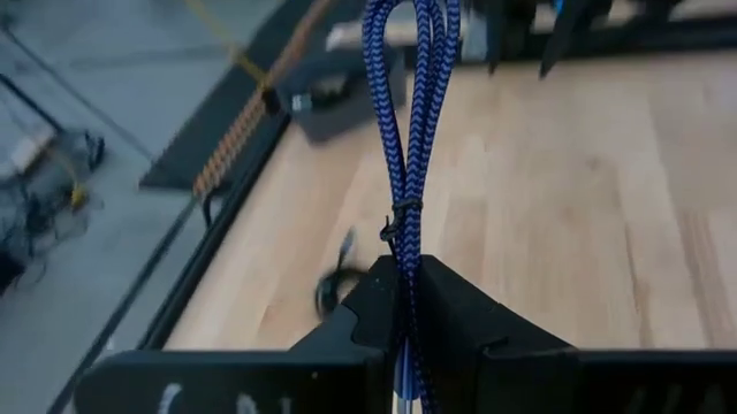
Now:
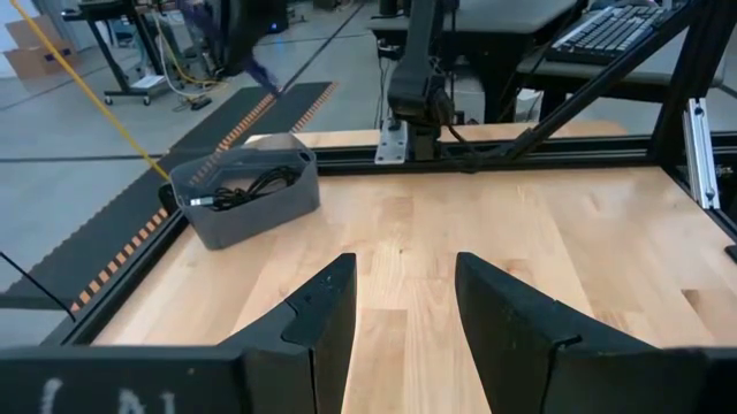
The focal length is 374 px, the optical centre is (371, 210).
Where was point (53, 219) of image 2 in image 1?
[164, 113]
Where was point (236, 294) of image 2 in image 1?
[340, 185]
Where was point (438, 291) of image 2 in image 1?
[519, 186]
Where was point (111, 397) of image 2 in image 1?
on the gripper
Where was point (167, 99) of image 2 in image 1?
out of view
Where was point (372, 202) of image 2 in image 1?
[458, 98]
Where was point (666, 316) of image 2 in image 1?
out of view
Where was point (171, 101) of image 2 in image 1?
out of view
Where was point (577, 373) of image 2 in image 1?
on the gripper
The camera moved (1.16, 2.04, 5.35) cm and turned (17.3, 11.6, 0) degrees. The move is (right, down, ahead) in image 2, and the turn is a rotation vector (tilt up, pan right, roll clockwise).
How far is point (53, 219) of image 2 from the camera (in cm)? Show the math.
Match in image 1: (164, 113)
Lens distortion: small
Without the rotation = (164, 113) rotated by (-17.3, -11.6, 0) degrees = (61, 223)
Shift in x = 61 - 53 = 8 px, too small to triangulate
Depth by eye ≈ 224.9 cm
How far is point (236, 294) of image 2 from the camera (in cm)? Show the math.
Match in image 1: (340, 185)
Lens distortion: small
Without the rotation = (340, 185) rotated by (-17.3, -11.6, 0) degrees = (259, 301)
Shift in x = 259 - 236 = 23 px
Pixels from centre = 259 - 371 = -112 px
Depth = (focal length × move right - pixels from centre × move ahead) / shift = (374 × 1.16 - (-112) × 5.35) / 23 = (433.84 - (-599.2)) / 23 = 1033.04 / 23 = 44.9 cm
